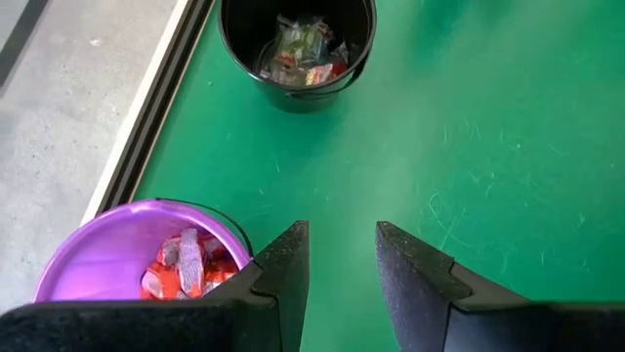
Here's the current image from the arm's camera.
how far the purple bowl near (98, 259) from gripper fingers
Answer in inches.
Approximately 10.1 inches.

